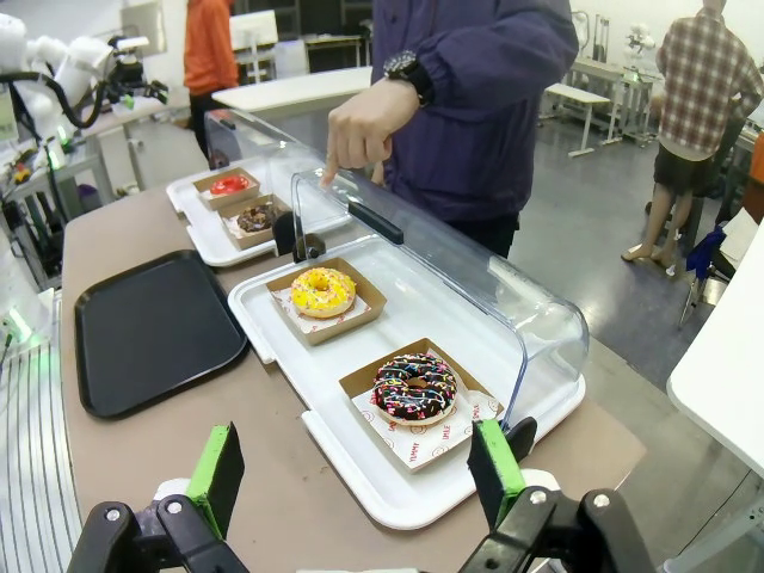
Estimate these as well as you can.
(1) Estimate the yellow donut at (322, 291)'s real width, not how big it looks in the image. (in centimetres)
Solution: 9.1 cm
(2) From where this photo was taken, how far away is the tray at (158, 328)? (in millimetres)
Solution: 599 mm
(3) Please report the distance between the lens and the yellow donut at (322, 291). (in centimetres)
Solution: 60.9 cm
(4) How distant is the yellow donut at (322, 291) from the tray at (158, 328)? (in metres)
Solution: 0.265 m
